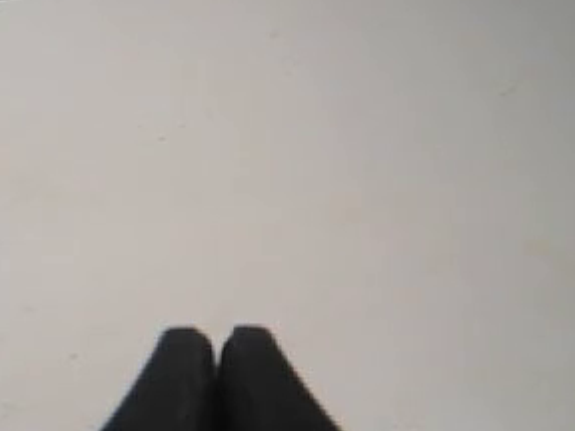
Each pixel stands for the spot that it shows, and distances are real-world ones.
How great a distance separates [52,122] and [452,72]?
211mm

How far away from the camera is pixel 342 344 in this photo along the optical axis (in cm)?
37.1

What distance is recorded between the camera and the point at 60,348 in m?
0.38

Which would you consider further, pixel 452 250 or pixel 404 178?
pixel 404 178

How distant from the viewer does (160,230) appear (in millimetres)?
433

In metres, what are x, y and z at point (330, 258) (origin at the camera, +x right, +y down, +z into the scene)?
(0.018, 0.018, 0.410)

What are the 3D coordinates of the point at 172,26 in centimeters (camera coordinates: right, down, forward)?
(-6.9, -11.4, 58.7)

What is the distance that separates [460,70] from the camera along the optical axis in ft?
1.70

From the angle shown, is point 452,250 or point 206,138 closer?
point 452,250

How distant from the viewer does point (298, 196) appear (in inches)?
17.49

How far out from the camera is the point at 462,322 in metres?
0.38

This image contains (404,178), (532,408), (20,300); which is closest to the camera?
(532,408)

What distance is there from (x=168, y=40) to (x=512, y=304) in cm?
28.1

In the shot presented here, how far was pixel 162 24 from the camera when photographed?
1.940ft

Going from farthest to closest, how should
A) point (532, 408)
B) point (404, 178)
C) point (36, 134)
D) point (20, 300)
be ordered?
point (36, 134), point (404, 178), point (20, 300), point (532, 408)

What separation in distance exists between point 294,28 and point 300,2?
0.03 metres

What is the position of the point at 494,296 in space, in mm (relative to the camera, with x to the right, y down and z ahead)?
(78, 31, 386)

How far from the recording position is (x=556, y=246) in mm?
405

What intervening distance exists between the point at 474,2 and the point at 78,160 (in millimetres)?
250

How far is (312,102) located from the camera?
506 mm

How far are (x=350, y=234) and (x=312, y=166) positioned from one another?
0.175 feet

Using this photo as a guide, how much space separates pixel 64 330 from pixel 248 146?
14.0 centimetres
